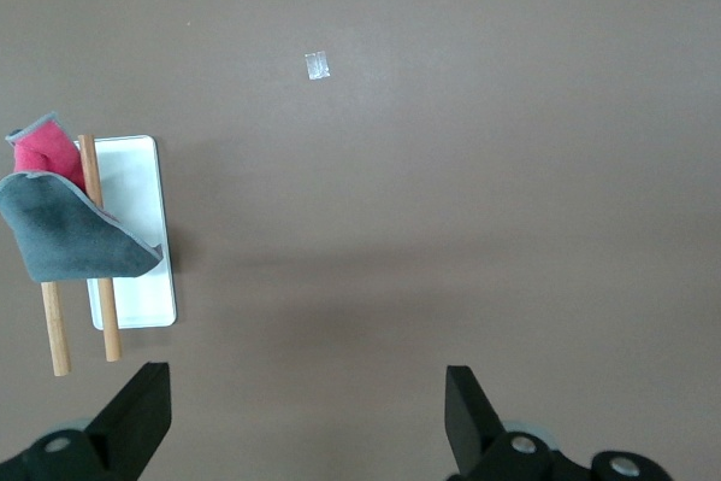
gripper lateral delta to the grey cloth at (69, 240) = Left by 25.1cm
remaining stroke from the gripper tips to the grey cloth = 28.2cm
